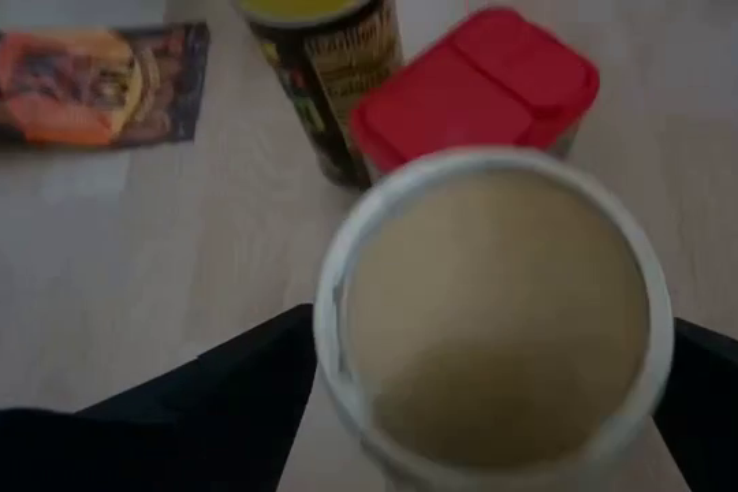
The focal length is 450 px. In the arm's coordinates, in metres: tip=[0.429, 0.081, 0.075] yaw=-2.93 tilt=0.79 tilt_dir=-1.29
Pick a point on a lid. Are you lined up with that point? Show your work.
Lid: pixel (499, 88)
Spot straight below the gripper: (471, 322)
Gap right in the image ~ 0.011 m
Gap up in the image ~ 0.064 m
Image right, in the arm's axes = (cos(yaw), sin(yaw)) = (cos(-2.93), sin(-2.93)) = (-0.978, -0.210)
Image up, in the arm's axes = (-sin(yaw), cos(yaw)) = (0.210, -0.978)
Move = gap right * image right + gap up * image up = 0.011 * (-0.978, -0.210) + 0.064 * (0.210, -0.978) = (0.003, -0.065) m
Target = tip + move = (0.429, 0.081) + (0.003, -0.065) = (0.432, 0.016) m
Length of the move = sqrt(0.003**2 + (-0.065)**2) = 0.065 m
Lined up (within 0.02 m)? 0.065 >= 0.02, so no
